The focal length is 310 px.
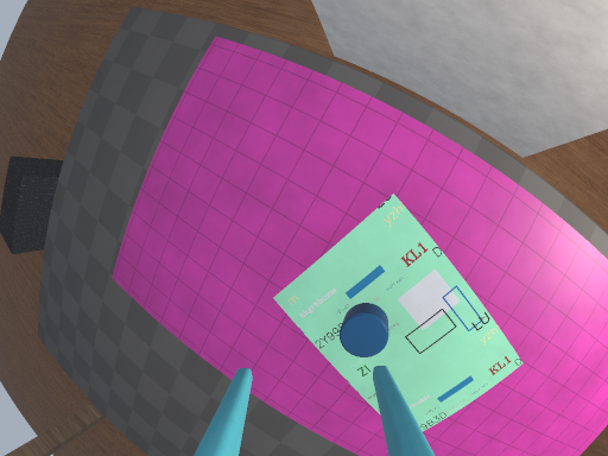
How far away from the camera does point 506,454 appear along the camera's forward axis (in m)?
0.23

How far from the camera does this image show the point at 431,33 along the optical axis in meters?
0.59

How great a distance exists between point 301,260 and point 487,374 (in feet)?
0.64

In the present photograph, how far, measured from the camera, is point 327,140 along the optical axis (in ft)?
0.84

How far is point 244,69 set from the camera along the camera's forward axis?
27.2 centimetres

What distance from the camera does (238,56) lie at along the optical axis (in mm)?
272

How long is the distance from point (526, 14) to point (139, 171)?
64.6 centimetres

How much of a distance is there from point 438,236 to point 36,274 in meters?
2.69

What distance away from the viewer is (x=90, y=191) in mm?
343

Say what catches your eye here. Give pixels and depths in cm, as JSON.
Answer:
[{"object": "book", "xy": [418, 308], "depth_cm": 22.0}, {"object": "cylinder", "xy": [365, 330], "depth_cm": 20.6}]

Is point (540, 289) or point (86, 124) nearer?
point (540, 289)

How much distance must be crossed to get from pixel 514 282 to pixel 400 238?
120 millimetres

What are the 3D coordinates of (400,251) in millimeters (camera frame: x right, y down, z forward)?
(72, 17, 221)

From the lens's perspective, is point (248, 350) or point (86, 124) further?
point (86, 124)

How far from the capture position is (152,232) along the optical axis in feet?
1.03

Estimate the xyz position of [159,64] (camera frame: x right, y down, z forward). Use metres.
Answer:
(-0.171, -0.194, 0.301)

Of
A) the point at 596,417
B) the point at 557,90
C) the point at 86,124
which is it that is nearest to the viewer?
the point at 596,417

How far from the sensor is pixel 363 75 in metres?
0.25
